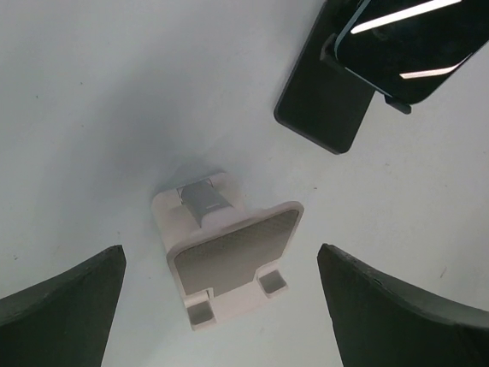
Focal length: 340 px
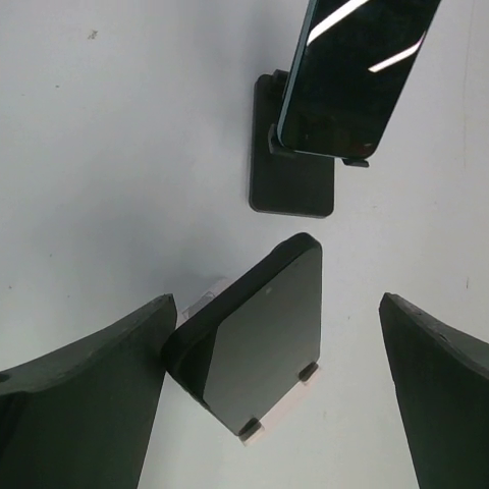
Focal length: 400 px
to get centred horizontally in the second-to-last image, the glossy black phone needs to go left.
